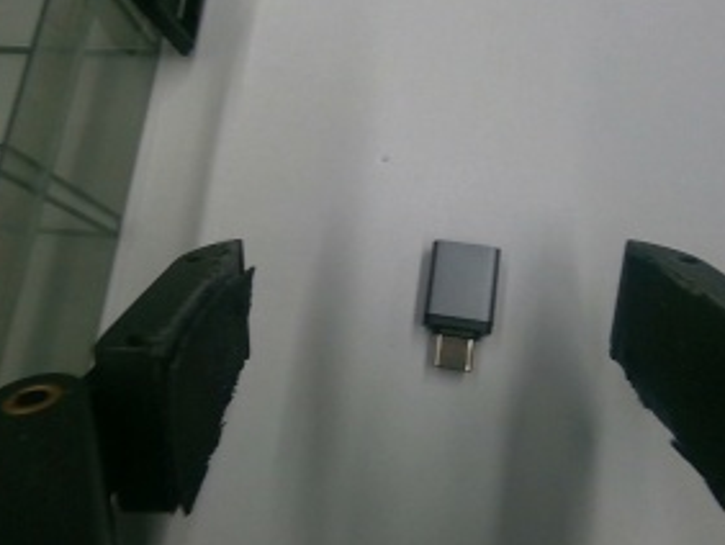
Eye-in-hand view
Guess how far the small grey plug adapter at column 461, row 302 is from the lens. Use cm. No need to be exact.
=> 12 centimetres
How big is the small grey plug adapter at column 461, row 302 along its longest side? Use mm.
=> 27 millimetres
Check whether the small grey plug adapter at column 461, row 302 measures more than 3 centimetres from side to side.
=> no
